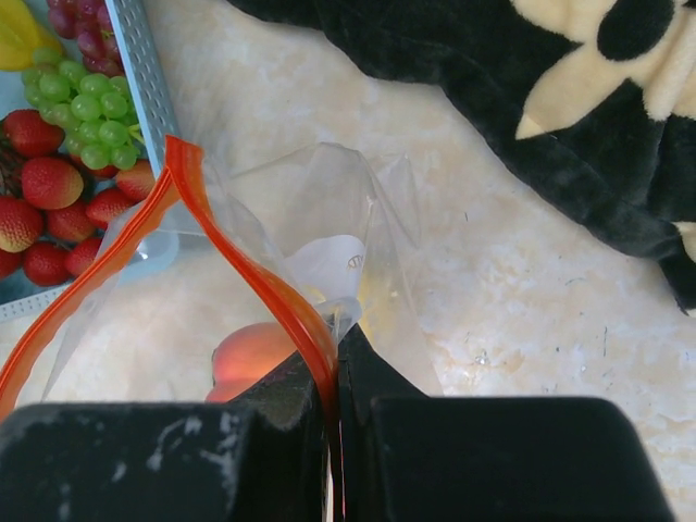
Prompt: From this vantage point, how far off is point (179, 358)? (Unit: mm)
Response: 367 millimetres

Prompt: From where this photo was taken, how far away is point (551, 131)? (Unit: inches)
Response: 11.0 inches

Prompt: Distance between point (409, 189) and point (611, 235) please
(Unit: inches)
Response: 6.0 inches

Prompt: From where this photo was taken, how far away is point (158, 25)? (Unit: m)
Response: 0.371 metres

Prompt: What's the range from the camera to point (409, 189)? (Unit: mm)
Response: 357 millimetres

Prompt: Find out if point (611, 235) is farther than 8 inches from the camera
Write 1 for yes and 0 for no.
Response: 1

